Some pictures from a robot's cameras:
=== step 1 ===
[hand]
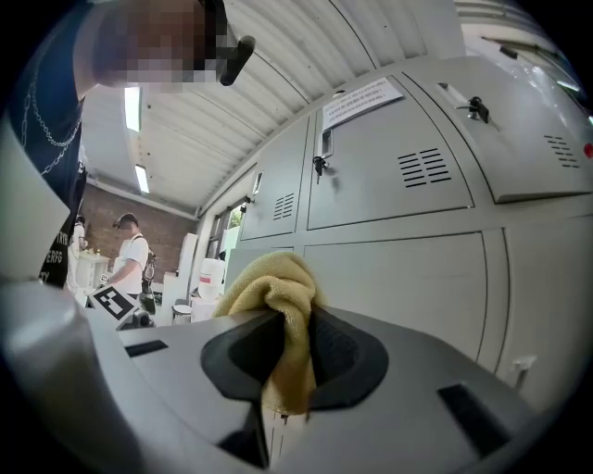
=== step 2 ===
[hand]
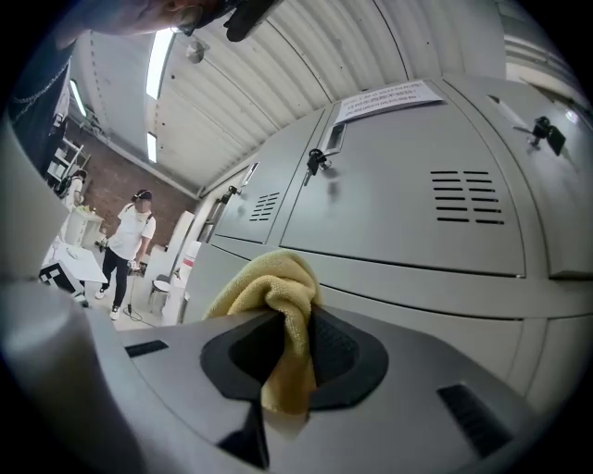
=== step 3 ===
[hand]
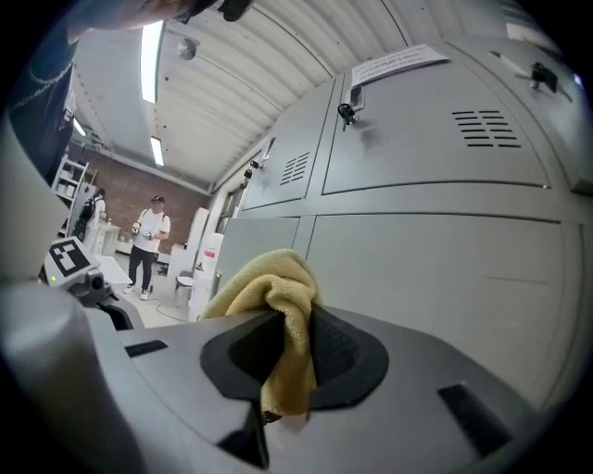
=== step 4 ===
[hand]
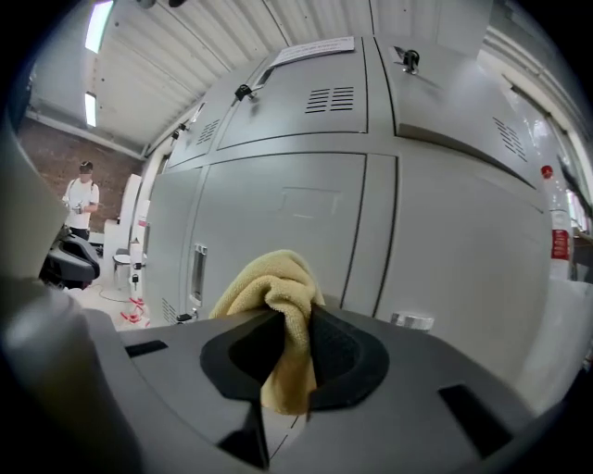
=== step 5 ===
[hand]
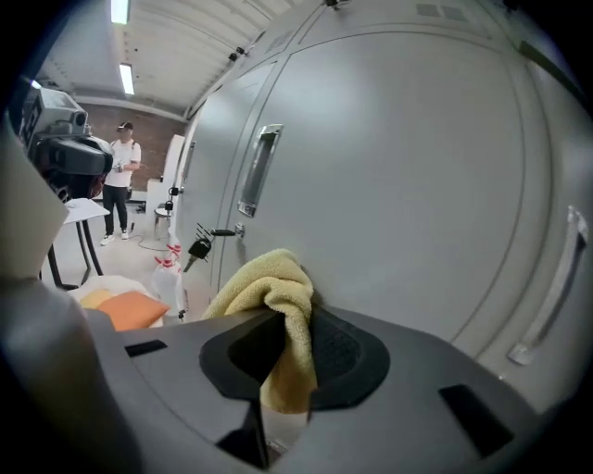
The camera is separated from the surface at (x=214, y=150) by 21.7 centimeters.
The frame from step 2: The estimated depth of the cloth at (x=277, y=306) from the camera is 8.9 centimeters.
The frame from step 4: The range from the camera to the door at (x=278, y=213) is 15.7 centimeters.
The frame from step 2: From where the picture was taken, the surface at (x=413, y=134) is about 13.1 centimeters away.
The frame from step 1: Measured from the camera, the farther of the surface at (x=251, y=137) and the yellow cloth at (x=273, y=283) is the surface at (x=251, y=137).
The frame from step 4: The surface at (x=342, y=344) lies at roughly 6.3 centimeters from the camera.
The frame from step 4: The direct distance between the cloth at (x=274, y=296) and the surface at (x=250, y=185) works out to 14.9 centimeters.
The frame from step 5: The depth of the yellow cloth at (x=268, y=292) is 9.2 centimeters.
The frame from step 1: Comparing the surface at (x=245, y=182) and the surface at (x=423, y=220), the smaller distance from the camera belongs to the surface at (x=423, y=220).
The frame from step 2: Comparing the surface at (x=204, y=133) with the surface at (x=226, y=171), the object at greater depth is the surface at (x=226, y=171).
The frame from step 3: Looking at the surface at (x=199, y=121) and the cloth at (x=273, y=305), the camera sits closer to the cloth at (x=273, y=305).
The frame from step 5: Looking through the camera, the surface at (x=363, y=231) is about 8.6 centimeters away.
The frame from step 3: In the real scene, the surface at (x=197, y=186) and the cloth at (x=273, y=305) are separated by 513.9 centimeters, point to point.
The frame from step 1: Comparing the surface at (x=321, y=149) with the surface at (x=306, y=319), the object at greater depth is the surface at (x=321, y=149).
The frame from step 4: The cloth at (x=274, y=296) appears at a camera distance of 8.9 centimeters.
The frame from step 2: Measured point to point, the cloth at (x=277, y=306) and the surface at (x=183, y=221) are 421.2 centimeters apart.
